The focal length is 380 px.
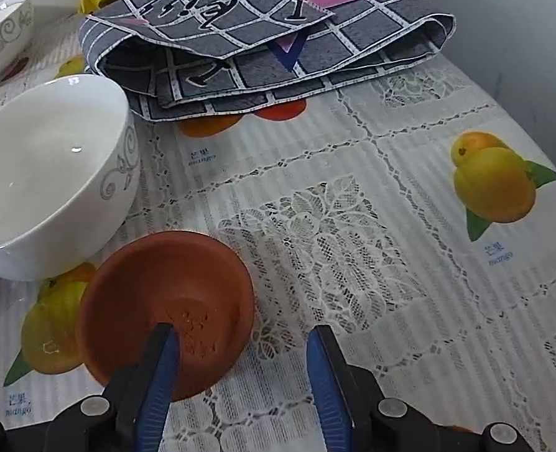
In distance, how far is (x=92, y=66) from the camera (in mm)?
191

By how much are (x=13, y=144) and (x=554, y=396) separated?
0.318 metres

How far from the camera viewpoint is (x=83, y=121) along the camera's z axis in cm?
19.1

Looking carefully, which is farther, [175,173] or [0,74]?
[0,74]

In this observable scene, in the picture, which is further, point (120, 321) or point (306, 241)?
point (306, 241)

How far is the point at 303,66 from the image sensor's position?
0.235 metres

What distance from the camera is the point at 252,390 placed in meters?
0.144

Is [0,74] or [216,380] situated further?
[0,74]

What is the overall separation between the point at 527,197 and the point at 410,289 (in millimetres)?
96

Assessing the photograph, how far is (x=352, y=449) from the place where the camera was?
0.063 meters

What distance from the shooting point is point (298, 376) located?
0.479ft

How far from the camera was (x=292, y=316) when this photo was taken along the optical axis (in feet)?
0.528

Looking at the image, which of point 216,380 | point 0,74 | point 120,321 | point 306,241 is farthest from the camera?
point 0,74

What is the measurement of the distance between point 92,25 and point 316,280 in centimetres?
24.3

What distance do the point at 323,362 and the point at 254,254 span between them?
92 millimetres

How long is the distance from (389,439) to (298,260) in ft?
0.377

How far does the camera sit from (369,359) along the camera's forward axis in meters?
0.147

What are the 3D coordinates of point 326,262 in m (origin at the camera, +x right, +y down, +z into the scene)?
(0.022, 0.017, 0.175)

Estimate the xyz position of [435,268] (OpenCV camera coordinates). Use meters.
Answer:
(0.074, 0.019, 0.168)

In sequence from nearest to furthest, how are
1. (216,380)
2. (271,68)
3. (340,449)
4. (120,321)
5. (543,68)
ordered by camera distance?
(340,449)
(216,380)
(120,321)
(271,68)
(543,68)

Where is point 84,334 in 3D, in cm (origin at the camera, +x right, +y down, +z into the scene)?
(-7.5, 4.2, 13.1)

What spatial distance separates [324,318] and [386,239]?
0.050 metres

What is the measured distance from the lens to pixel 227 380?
14.7 centimetres
